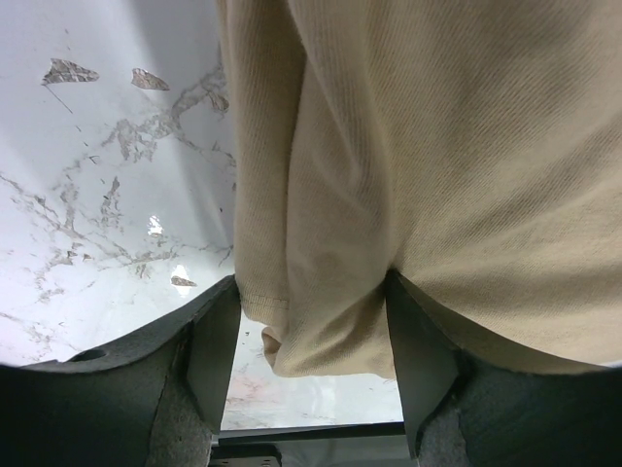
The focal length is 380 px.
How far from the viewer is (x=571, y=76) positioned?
0.092m

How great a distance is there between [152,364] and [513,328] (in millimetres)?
151

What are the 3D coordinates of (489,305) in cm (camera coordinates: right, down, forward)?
(7.2, 2.9, 15.7)

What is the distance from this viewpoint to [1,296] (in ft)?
0.550

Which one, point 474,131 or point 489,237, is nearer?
point 474,131

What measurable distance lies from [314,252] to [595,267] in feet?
0.357

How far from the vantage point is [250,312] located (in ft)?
0.466

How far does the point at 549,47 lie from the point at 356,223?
0.064 meters

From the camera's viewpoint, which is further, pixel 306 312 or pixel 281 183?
pixel 306 312

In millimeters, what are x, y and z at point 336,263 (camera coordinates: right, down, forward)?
(7, 9, 124)

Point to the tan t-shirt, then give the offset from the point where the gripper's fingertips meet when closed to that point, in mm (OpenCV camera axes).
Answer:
(436, 175), offset (38, -36, -35)

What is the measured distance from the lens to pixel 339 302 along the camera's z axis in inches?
5.30

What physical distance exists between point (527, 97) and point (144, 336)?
4.31 inches

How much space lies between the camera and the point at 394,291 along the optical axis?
132 millimetres

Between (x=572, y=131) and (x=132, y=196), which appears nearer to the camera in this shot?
(x=572, y=131)

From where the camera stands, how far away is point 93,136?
110 millimetres

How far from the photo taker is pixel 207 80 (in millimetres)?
99

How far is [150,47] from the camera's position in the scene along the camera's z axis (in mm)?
92
